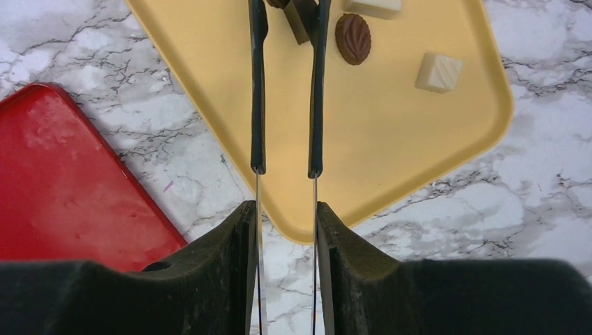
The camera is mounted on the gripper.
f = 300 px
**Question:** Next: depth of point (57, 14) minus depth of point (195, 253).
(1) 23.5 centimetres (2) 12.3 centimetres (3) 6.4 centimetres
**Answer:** 2

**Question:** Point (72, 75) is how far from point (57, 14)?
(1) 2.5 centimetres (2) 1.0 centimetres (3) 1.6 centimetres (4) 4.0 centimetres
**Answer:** 4

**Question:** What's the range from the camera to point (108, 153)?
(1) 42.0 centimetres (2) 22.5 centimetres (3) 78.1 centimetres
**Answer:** 2

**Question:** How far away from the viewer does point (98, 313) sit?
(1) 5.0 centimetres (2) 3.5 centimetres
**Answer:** 2

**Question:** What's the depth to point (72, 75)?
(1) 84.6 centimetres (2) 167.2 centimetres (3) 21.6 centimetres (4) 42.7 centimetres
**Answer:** 3

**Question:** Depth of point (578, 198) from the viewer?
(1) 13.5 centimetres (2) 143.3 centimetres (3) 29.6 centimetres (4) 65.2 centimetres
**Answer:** 3

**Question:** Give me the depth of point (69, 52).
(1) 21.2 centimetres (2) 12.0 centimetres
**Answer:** 1

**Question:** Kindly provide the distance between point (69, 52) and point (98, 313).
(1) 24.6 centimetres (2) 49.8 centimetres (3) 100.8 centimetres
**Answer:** 1

